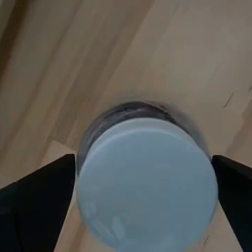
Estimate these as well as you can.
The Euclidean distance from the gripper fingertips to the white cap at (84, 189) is 1.5 inches.
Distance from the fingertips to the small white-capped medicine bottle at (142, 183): 1.1 inches.
